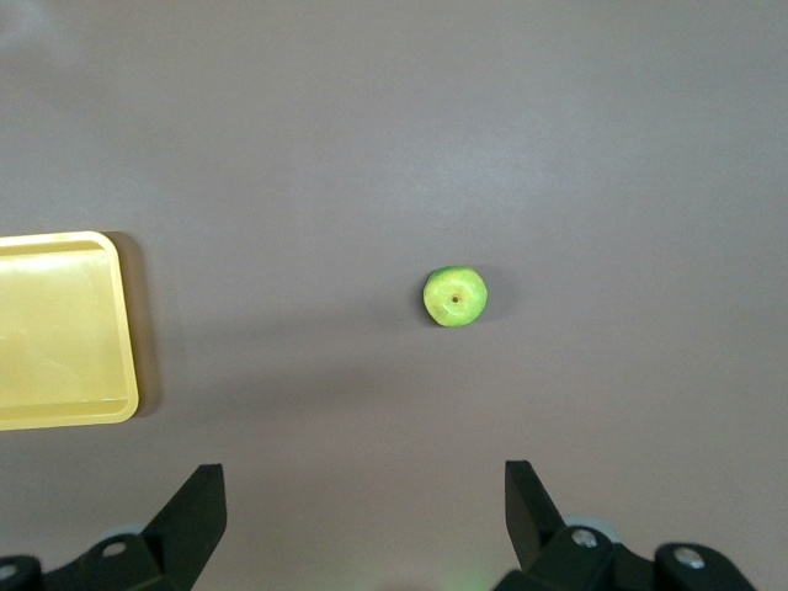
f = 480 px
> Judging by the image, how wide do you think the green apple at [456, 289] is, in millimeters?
77 mm
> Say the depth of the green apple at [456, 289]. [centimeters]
58.6 cm
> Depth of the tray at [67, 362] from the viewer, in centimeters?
66.9 cm
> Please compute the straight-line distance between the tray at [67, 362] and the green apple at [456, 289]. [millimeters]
556 mm
